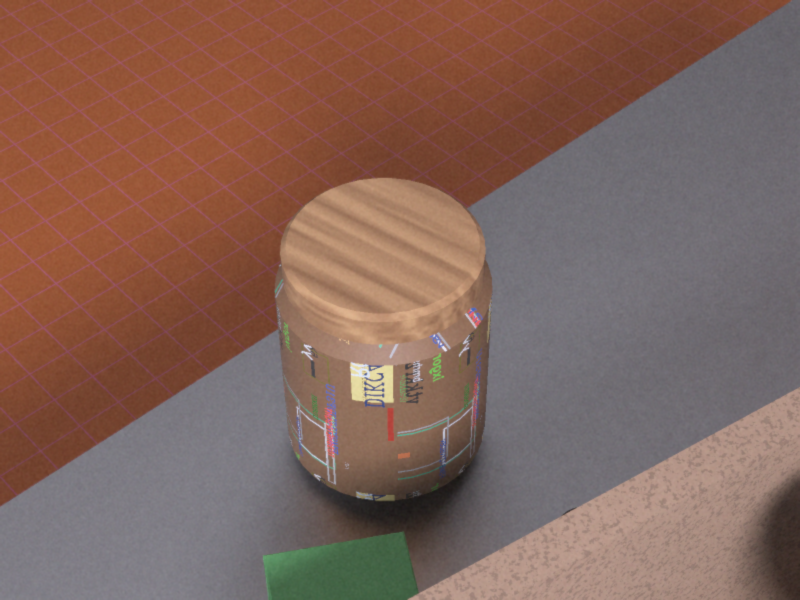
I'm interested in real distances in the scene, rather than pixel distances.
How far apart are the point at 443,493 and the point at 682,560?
140mm

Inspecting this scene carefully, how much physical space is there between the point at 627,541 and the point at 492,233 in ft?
0.88

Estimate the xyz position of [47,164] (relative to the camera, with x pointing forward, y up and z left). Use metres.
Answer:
(1.655, 0.150, 0.390)

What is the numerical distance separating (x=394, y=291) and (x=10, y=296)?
1.09 meters

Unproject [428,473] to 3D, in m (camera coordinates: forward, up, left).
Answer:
(0.547, -0.063, -0.010)

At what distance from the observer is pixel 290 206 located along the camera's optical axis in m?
1.61

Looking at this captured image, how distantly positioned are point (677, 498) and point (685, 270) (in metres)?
0.24

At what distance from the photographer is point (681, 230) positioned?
66.1cm

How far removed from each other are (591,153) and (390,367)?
23.6 cm

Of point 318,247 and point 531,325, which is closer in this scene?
point 318,247

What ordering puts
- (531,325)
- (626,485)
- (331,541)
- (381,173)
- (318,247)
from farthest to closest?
1. (381,173)
2. (531,325)
3. (331,541)
4. (318,247)
5. (626,485)

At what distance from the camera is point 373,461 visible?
537 mm

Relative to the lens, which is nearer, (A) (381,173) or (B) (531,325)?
(B) (531,325)

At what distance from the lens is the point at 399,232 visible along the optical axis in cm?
51.4

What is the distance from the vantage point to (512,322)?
62.3cm

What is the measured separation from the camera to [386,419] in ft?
1.70

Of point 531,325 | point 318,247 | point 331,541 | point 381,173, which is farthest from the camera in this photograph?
point 381,173

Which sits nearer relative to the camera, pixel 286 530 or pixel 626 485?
pixel 626 485

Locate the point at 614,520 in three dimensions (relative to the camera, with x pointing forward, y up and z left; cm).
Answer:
(40.8, -6.0, -5.9)

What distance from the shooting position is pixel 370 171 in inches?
64.73

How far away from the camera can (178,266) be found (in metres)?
1.54

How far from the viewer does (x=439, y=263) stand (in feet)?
1.65

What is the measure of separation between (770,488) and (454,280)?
12.4cm
